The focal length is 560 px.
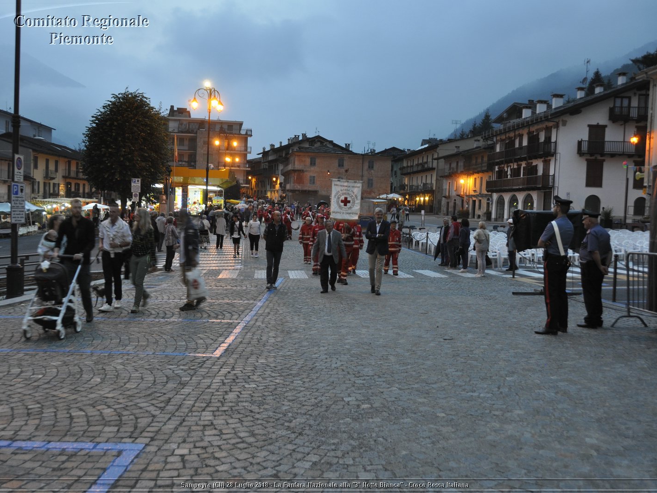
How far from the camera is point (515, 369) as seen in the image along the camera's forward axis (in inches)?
255

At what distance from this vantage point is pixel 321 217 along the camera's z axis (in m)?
19.3

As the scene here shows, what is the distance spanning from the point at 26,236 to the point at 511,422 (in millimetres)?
42402

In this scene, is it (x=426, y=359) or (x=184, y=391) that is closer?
(x=184, y=391)

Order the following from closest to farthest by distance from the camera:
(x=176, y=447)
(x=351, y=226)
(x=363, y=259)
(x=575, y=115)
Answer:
1. (x=176, y=447)
2. (x=351, y=226)
3. (x=363, y=259)
4. (x=575, y=115)

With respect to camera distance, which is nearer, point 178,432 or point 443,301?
point 178,432

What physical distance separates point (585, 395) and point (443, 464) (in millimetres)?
2360

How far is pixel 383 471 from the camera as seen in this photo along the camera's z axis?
12.3ft

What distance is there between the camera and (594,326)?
9.17m

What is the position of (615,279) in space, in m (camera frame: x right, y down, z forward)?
(4.84, 0.56, 9.42)

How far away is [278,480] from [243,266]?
646 inches

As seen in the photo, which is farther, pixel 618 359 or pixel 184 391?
pixel 618 359

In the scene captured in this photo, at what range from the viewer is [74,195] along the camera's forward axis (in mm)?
73071

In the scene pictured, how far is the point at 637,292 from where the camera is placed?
8.93 m

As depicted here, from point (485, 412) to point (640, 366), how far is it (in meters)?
2.80

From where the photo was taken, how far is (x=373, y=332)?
28.4 feet

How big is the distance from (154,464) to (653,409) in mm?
4299

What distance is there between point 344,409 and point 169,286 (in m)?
10.1

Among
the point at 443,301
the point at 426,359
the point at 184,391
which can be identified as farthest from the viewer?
the point at 443,301

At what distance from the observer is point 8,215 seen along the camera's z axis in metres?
46.5

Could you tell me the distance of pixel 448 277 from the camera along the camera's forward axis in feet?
58.0

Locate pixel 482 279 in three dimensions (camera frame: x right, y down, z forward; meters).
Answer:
(4.76, 1.02, 17.26)

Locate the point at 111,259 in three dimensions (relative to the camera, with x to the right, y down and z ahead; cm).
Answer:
(-391, 23, 1002)
